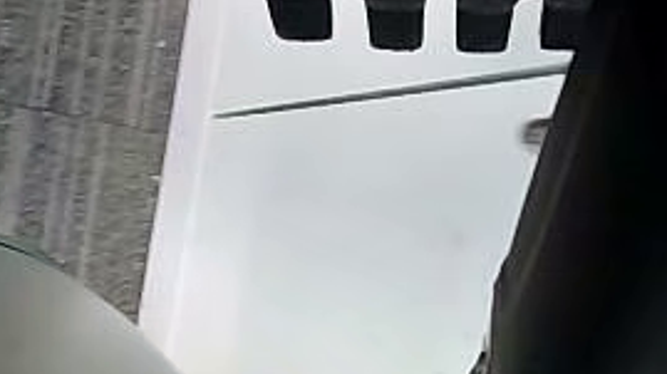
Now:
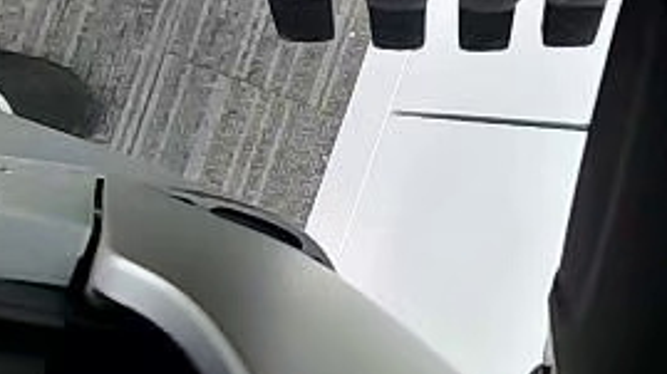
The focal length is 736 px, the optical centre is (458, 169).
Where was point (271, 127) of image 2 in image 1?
[88, 155]
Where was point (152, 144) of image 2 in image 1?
out of view
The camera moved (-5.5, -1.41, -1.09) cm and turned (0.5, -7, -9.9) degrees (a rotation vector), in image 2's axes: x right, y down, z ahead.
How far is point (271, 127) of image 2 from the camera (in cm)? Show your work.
In image 1: (88, 155)
Lens distortion: small
Corrected for the turn = (88, 155) rotated by (-0.5, 7, 9.9) degrees = (201, 109)
Parallax in x = 201 - 271 = -70 px
Pixels from centre = 201 - 458 = -257 px
Depth = (focal length · move right - pixels from centre · move ahead) / parallax = (736 · (-5.5) - (-257) · (-1.09)) / (-70) = (-4048 - 280.13) / (-70) = -4328.13 / (-70) = 61.8 cm
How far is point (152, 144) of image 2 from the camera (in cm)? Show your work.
In image 1: out of view, so can't triangulate
Depth by eye ≈ 58.0 cm
